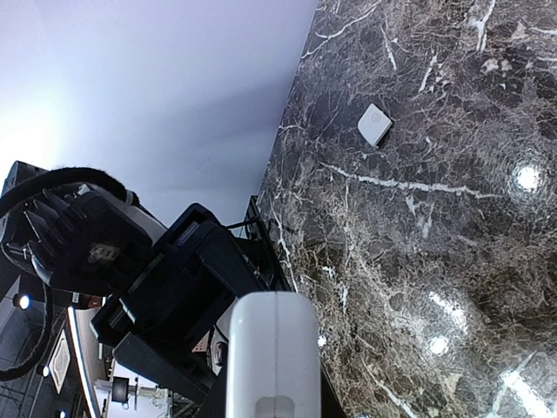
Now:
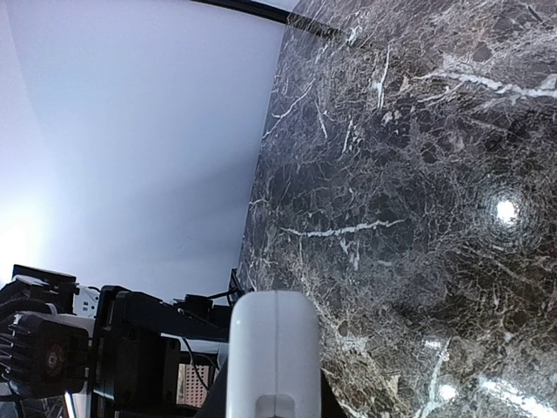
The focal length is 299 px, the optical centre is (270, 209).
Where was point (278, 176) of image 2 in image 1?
[321, 103]
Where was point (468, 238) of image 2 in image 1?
out of view
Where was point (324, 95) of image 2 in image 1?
[394, 20]
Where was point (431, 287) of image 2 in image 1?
[524, 288]
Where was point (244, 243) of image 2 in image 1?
[270, 170]
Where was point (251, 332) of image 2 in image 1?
on the gripper
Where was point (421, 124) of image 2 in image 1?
[540, 88]
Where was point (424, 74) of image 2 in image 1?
[548, 28]
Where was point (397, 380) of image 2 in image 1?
[457, 379]
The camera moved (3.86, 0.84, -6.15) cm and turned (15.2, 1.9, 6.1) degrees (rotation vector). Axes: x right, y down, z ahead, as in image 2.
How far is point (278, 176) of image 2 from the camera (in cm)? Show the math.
Same point in image 1: (321, 103)
Lens distortion: too large to triangulate
Depth by eye ≈ 53.8 cm
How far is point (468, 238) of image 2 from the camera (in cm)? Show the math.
Same point in image 1: out of view, so can't triangulate
Depth by eye ≈ 15.3 cm
